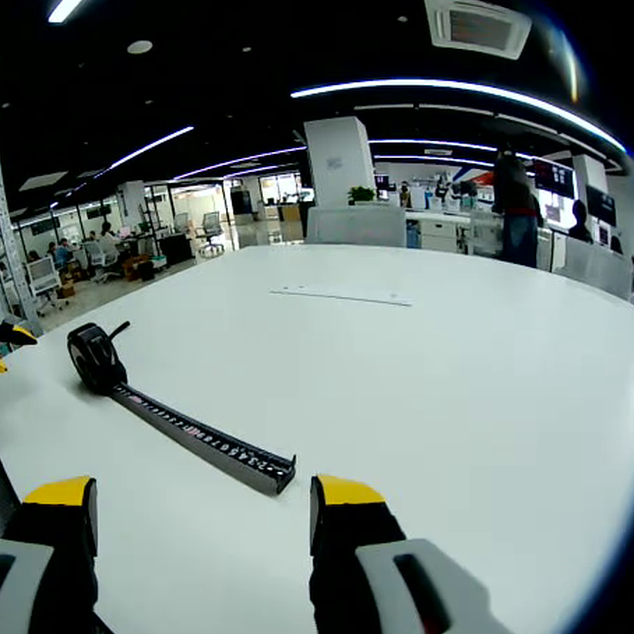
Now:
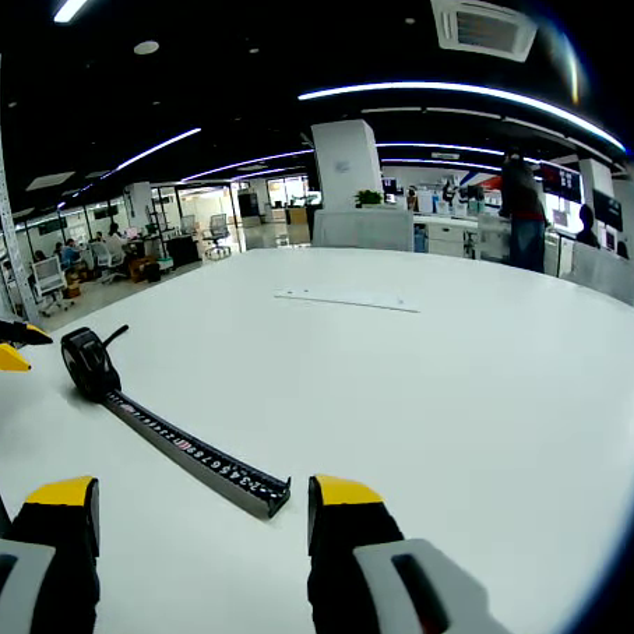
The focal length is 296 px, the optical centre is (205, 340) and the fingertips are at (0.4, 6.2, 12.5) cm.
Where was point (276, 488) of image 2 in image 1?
[283, 466]
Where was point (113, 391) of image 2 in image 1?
[120, 384]
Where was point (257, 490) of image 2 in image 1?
[265, 469]
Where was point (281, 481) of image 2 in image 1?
[287, 459]
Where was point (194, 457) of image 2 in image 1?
[204, 441]
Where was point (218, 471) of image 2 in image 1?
[227, 453]
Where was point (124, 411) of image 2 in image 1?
[133, 402]
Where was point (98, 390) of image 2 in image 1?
[105, 383]
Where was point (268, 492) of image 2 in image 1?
[275, 470]
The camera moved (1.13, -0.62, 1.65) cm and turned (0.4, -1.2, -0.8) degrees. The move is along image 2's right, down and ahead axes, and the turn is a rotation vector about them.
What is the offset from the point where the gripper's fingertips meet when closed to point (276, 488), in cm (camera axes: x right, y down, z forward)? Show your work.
Match in image 1: (283, 466)
Lens distortion: too large to triangulate
Depth ≈ 18.2 cm
Right of the camera ≈ 4.9 cm
Down from the camera ≈ 10.2 cm
Offset = (right, down, depth) − fingertips = (4.9, 10.2, 18.2) − (0.4, 6.2, 12.5) = (4.5, 4.0, 5.7) cm
If I closed now, would that point be between the fingertips? no
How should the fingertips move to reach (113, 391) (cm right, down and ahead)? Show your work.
Match in image 1: (120, 384)
Lens distortion: small
Without the rotation = (120, 384) rotated by (-0.4, 1.2, 0.8) degrees = (126, 385)
Disparity in x = 126 − 113 = 13 px
Pixels from centre = 126 − 205 = -79 px
Depth = (focal length × move right − pixels from centre × move ahead) / disparity = (296 × 1.13 − (-79) × 1.65) / 13 = (334.48 − (-130.35)) / 13 = 464.83 / 13 = 35.8 cm
Right of the camera ≈ -11.6 cm
Down from the camera ≈ 6.4 cm
Offset = (right, down, depth) − fingertips = (-11.6, 6.4, 35.8) − (0.4, 6.2, 12.5) = (-12.0, 0.2, 23.3) cm
If I closed now, would that point be between the fingertips? no
